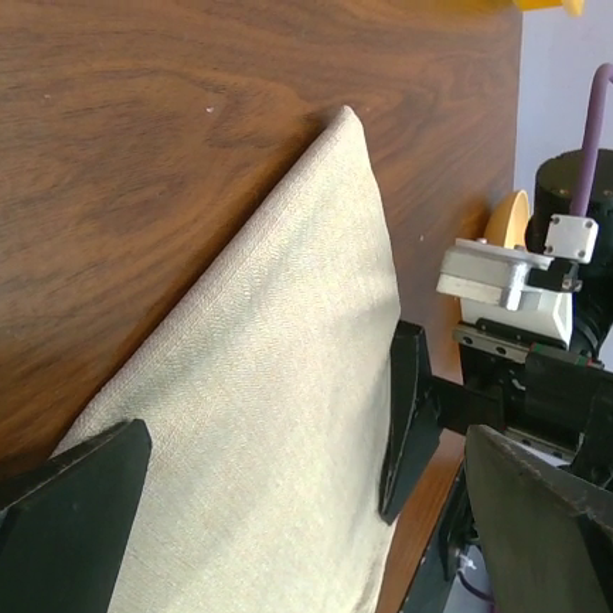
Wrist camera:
> How far in front of the end effector tip, along its axis, is the cloth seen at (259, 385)?
4.3cm
> Does the cloth appear on the left or right relative to the tool tip?
left
